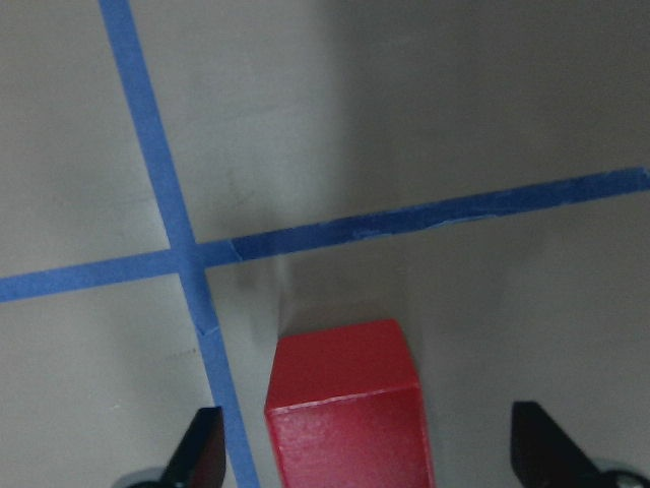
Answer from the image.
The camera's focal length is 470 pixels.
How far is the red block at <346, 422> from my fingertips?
2.1 cm, roughly.
